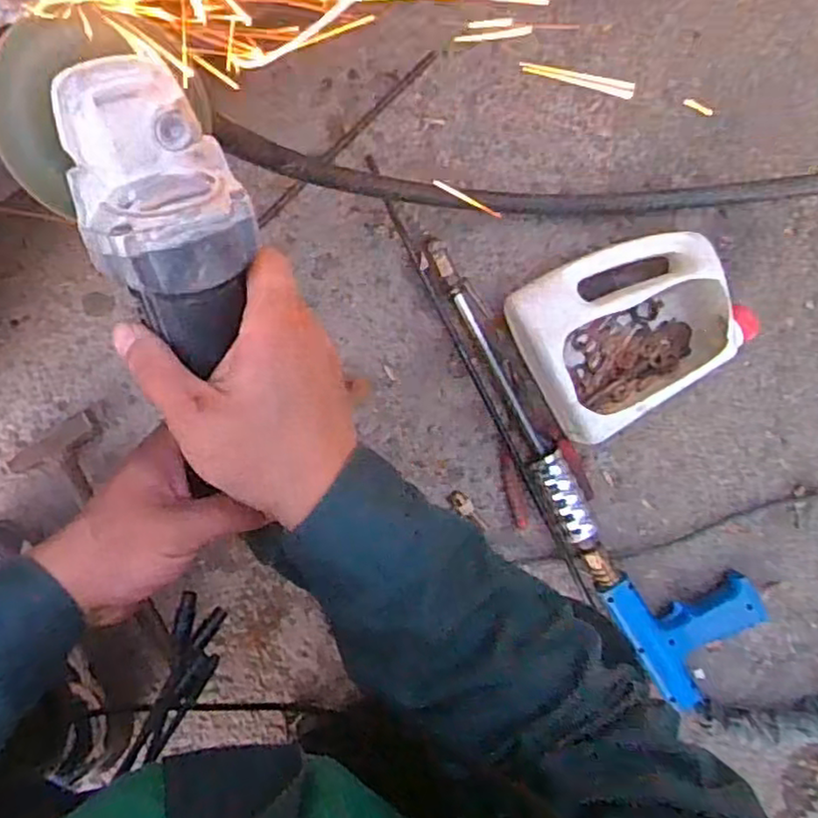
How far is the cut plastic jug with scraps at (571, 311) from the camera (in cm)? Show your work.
Endpoints: (531, 377), (727, 280)
True size ≈ 23.6 cm
Size in pixels = √((727 − 531)² + (377 − 280)²) = 219 px
Focal length ≈ 670 px
Distance from the camera = focal length × true size / size in pixels = 670 × 23.6 / 219 = 72.2 cm
